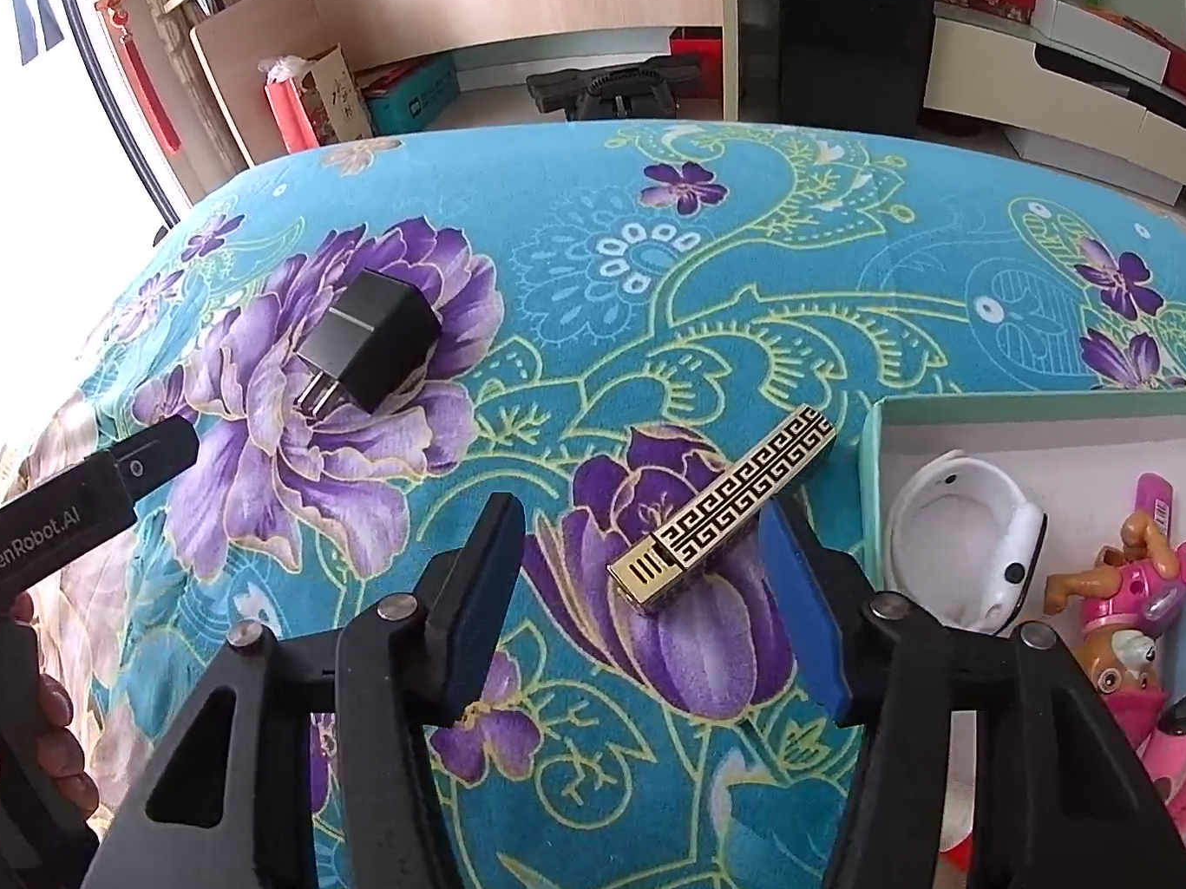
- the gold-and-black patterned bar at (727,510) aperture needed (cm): 1.5
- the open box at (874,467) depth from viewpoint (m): 0.130
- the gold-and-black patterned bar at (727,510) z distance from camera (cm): 14.2
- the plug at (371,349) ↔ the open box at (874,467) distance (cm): 18.0
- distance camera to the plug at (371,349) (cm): 18.9
